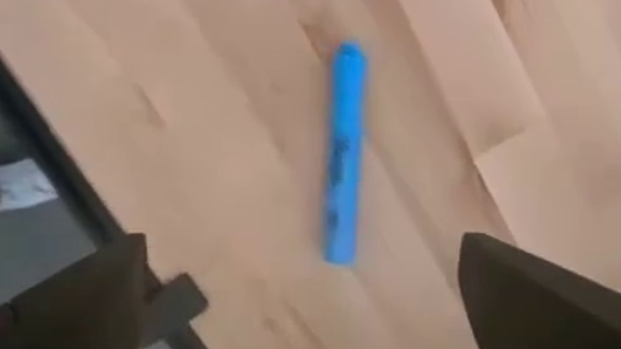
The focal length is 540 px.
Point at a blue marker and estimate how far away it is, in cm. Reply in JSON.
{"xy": [350, 60], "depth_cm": 28.3}
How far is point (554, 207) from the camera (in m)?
0.311
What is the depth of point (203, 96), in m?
0.301
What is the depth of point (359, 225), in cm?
31.7
